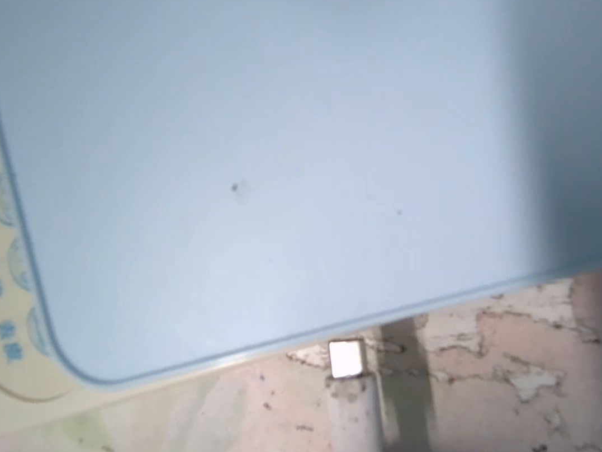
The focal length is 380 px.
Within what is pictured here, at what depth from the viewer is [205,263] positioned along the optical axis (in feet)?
0.327

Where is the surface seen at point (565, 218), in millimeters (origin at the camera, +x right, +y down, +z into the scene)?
(66, -2, 86)

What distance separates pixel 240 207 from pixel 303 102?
0.090 ft

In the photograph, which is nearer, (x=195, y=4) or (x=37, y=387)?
(x=195, y=4)

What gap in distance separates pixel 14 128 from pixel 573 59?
0.135 metres

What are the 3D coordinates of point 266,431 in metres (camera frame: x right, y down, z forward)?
(-0.009, 0.053, 0.101)

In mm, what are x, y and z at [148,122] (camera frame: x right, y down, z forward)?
(-35, -22, 97)

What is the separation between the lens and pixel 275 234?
3.71 inches

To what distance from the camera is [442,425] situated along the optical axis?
0.090 metres

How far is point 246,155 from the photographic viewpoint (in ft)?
0.302

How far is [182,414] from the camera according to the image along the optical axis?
107mm

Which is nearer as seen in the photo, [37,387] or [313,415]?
[313,415]

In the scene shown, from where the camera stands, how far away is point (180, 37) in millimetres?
95

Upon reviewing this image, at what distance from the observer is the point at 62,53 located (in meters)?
0.102

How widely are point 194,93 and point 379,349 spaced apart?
7.3cm

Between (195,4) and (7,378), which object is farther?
(7,378)

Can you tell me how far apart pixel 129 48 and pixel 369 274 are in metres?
0.075

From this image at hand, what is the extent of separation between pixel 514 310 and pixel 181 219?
0.279 ft

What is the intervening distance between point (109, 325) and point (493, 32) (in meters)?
0.118

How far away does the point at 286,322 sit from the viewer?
0.326ft

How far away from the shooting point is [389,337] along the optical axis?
0.303ft
